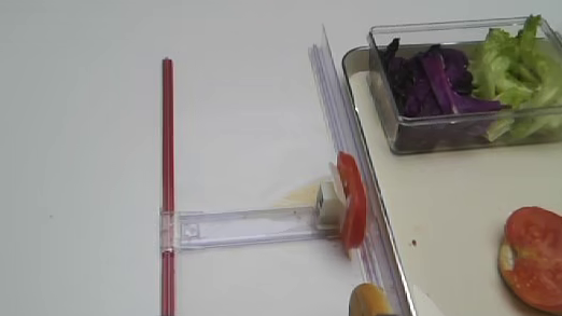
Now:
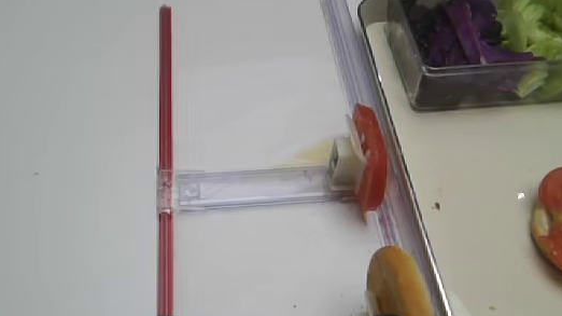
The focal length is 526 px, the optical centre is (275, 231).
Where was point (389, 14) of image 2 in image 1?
[370, 65]
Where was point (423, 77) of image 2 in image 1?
[400, 126]
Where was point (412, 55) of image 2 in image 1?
[390, 105]
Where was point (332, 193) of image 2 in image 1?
[318, 232]
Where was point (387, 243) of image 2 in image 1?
[368, 277]
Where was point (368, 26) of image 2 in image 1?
[352, 76]
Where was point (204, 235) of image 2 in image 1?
[202, 272]
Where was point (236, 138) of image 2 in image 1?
[231, 181]
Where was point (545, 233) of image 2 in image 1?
[510, 268]
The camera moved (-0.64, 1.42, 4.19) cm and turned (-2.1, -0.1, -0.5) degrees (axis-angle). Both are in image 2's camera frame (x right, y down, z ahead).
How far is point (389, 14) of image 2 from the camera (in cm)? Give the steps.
In image 1: (370, 65)
Lens distortion: small
Without the rotation = (370, 65) rotated by (2.1, 0.1, 0.5) degrees = (374, 44)
Parallax in y = 44 - 14 = 30 px
Pixels from centre = 44 - 231 = -187 px
Depth = (focal length * move down - pixels from centre * move ahead) / parallax = (526 * 1.42 - (-187) * 4.19) / 30 = (746.92 - (-783.53)) / 30 = 1530.45 / 30 = 51.0 cm
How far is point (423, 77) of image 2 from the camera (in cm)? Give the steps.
In image 1: (400, 126)
Lens distortion: small
Without the rotation = (400, 126) rotated by (2.1, 0.1, 0.5) degrees = (403, 107)
Parallax in y = 107 - 77 = 30 px
Pixels from centre = 107 - 231 = -124 px
Depth = (focal length * move down - pixels from centre * move ahead) / parallax = (526 * 1.42 - (-124) * 4.19) / 30 = (746.92 - (-519.56)) / 30 = 1266.48 / 30 = 42.2 cm
